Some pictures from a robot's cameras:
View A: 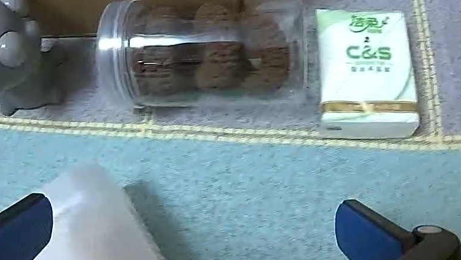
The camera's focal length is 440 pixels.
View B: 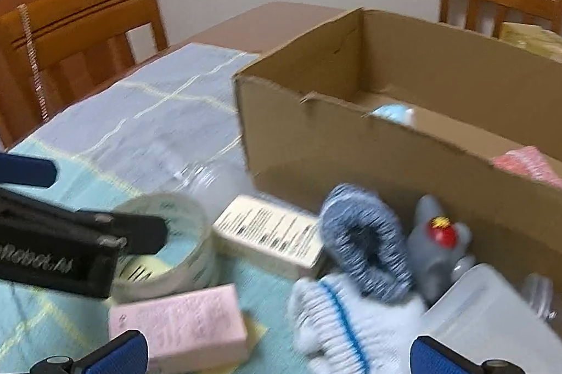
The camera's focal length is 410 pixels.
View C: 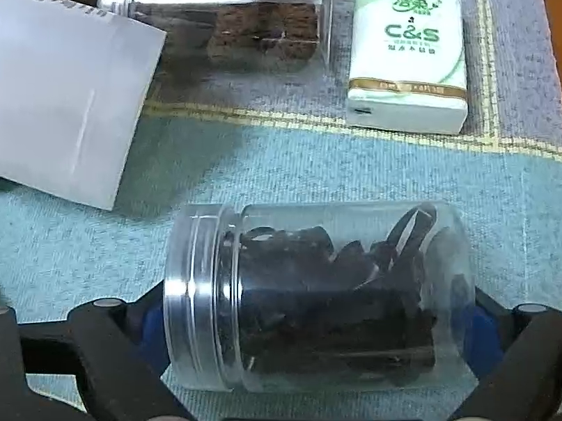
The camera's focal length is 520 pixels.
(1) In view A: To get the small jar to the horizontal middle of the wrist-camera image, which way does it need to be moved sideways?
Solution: Right.
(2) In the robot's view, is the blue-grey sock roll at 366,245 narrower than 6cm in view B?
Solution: Yes.
